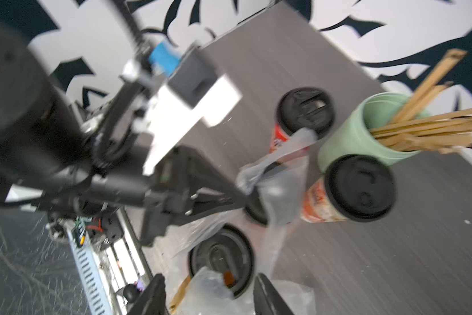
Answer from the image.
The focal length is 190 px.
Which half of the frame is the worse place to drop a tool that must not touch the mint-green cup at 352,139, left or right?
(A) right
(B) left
A
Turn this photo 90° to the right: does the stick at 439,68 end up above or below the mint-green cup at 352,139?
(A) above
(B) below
B
